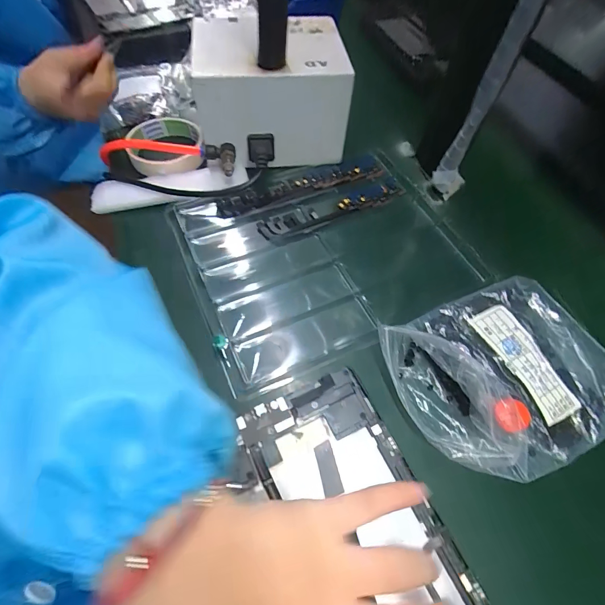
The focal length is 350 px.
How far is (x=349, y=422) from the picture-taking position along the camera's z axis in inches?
9.61

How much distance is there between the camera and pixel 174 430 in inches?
5.56

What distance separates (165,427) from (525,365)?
273 mm

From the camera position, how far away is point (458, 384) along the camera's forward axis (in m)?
0.277

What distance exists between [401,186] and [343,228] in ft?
0.310

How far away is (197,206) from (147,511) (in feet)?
1.013

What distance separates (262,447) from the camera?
234mm

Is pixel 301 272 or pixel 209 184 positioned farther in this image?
pixel 209 184

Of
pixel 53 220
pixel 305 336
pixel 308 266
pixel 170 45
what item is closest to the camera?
pixel 53 220

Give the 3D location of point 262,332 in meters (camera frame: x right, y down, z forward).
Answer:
(-0.035, 0.026, 0.305)

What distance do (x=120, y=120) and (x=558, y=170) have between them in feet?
3.058

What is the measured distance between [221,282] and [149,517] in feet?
0.727

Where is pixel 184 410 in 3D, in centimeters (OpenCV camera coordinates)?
(-4.9, 4.5, 14.6)

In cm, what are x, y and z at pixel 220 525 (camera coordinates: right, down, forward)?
(-3.2, 8.6, 13.5)

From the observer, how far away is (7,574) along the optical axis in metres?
0.214

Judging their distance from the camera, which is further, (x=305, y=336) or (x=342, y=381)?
(x=305, y=336)

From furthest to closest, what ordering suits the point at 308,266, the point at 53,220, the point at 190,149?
the point at 190,149 > the point at 308,266 > the point at 53,220

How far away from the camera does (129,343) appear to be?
15.6cm

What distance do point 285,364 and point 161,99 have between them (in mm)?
413

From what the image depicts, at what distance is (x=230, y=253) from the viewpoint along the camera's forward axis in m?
0.344

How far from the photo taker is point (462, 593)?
201 millimetres

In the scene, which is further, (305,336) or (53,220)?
(305,336)

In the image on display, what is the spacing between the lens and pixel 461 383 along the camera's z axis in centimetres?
27.5
